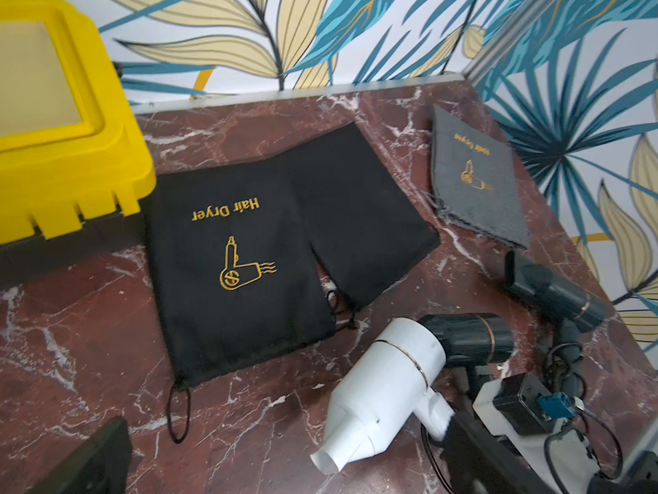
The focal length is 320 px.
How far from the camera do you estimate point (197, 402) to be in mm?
331

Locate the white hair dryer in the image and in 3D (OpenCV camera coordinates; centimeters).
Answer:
(381, 387), at (4.7, 12.4, 31.4)

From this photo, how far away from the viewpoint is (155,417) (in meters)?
0.309

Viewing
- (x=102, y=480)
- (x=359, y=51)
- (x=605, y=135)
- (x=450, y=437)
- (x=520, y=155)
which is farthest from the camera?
(x=520, y=155)

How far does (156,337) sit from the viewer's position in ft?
1.099

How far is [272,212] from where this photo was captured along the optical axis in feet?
1.433

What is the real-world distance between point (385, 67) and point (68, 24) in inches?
22.76

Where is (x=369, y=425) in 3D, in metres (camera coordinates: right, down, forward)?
(0.034, 0.150, 0.296)

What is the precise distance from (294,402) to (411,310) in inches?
8.60

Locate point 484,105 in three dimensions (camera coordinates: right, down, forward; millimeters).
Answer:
(354, -308, 802)

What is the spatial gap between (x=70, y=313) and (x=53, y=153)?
19.0 cm

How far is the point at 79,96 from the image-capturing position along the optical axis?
212mm

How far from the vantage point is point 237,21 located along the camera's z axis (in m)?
0.422

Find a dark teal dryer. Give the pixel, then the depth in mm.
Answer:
(470, 335), 443 mm

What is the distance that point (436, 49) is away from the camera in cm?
71.6

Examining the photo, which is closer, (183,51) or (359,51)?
(183,51)

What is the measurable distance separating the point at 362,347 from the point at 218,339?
7.61 inches

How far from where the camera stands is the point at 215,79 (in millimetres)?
479

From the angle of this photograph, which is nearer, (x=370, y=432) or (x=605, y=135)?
(x=370, y=432)
